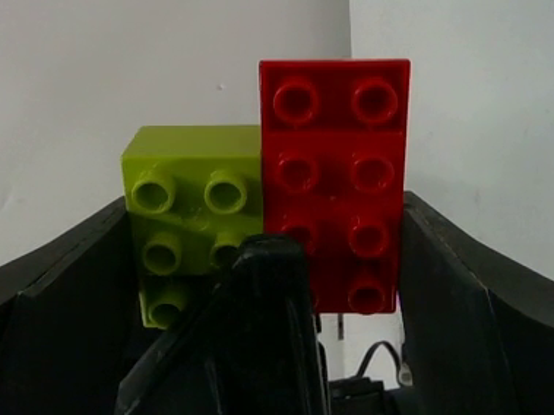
Prompt: Was the camera aimed too far left to have the lime green brick at x=190, y=176 centred?
Response: No.

Prompt: Would the lime green brick at x=190, y=176 get closer to the centre if the camera's view shifted left?
Response: Yes.

